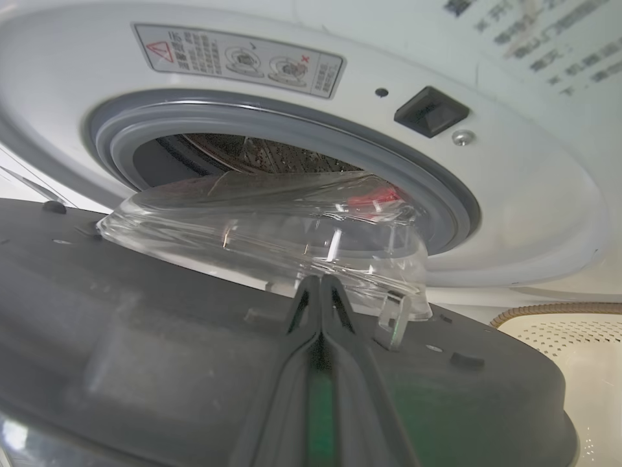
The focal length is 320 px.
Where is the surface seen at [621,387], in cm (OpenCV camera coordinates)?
(39.5, 19.6, 38.3)

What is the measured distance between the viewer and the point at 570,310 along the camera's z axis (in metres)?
0.326

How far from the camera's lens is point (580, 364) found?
392 mm

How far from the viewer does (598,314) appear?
30.5 centimetres

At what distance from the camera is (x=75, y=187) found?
0.271m

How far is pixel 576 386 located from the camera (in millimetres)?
391

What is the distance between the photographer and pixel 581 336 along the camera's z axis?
1.229 ft

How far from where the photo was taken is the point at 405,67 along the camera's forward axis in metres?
0.106

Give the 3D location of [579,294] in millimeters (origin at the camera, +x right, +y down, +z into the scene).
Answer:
(254, 57, 292)

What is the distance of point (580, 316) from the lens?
32.5 centimetres

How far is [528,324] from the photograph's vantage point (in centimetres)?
37.7
